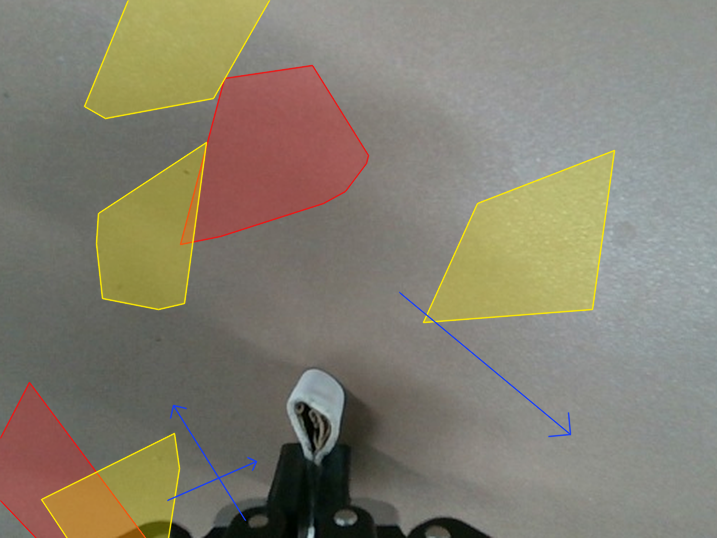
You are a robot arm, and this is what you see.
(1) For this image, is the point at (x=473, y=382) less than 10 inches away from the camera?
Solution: Yes.
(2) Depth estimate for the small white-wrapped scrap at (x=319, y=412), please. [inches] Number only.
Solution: 6.0
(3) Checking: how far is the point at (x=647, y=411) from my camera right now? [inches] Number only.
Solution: 6.1
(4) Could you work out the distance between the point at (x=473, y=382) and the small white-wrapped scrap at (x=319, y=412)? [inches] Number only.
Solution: 1.7
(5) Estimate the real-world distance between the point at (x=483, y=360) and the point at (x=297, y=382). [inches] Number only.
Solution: 2.1
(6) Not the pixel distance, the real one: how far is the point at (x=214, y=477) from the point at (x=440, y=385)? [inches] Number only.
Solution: 2.9
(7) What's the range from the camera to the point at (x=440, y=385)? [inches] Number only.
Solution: 6.2
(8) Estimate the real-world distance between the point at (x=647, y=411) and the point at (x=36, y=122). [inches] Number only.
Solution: 7.4
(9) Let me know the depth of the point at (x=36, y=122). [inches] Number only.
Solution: 6.0
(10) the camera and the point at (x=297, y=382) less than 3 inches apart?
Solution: No.
